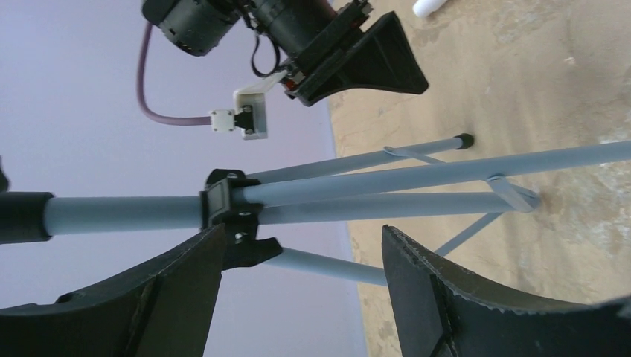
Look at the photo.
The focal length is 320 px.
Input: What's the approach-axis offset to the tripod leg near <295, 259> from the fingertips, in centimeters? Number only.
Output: 2.0
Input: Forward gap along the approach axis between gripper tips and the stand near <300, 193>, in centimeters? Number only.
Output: 3.2
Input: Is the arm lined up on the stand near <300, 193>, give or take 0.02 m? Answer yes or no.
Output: Yes
